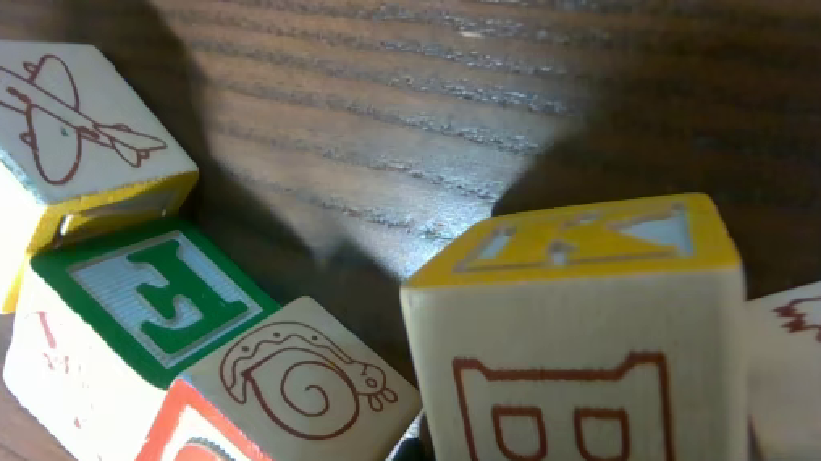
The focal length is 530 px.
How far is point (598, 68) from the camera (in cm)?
6.3
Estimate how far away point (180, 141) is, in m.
0.093
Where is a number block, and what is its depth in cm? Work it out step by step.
Pixel: (574, 314)
Endpoints: (422, 389), (742, 382)
Span in the image = sqrt((742 - 422)^2 + (389 - 382)^2) = 320 px
True span: about 2.8 cm
Depth = focal length * true span / span in the image = 530 * 2.8 / 320 = 4.6 cm
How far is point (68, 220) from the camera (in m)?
0.076
